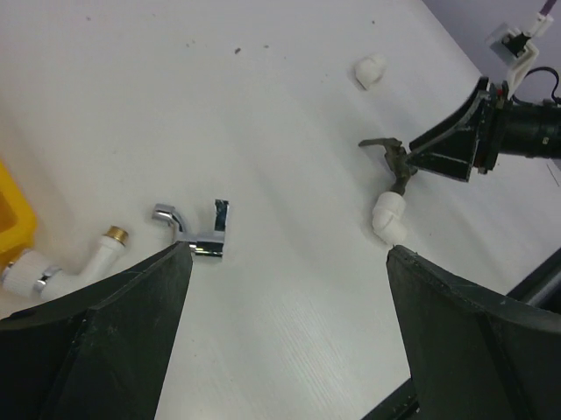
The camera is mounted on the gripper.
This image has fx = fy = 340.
jaw tips to the white elbow fitting at pixel [31, 276] forward along the tool axis: 6 centimeters.
the small white fitting at pixel [388, 210] offset left or right of the gripper: Right: 13 centimeters.
lateral correction for the white elbow fitting at pixel [31, 276]: Left: 22 centimeters.
approach-axis distance from the jaw tips to the small white fitting at pixel [388, 210]: 21 centimeters.
